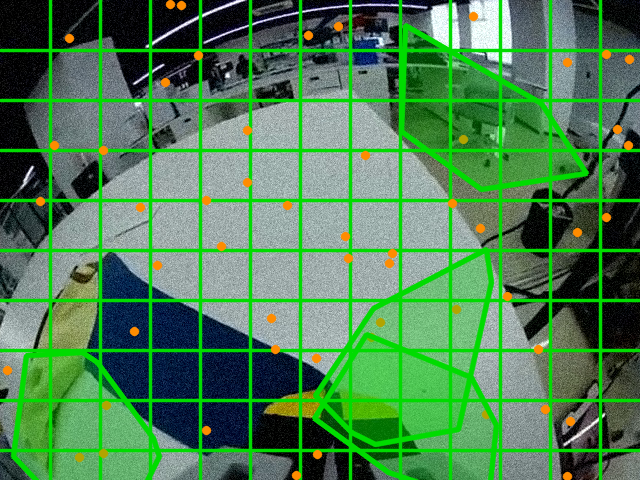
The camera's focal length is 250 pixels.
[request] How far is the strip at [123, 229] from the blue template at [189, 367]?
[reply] 42.8 centimetres
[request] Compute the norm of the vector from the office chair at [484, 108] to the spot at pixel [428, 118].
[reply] 114.3 centimetres
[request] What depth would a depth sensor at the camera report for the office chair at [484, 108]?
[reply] 165.0 centimetres
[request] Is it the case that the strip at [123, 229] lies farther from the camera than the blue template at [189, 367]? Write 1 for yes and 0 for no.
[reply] 1
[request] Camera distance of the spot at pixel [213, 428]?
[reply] 12.4 centimetres
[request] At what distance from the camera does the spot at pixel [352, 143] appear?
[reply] 41.7 centimetres
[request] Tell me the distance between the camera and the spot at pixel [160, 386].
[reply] 15.1 centimetres
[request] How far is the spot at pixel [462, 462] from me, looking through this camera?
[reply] 8.9 centimetres
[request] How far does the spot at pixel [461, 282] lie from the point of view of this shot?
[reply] 18.6 centimetres
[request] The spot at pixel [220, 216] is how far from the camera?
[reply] 33.5 centimetres
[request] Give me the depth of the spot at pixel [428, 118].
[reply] 273.2 centimetres
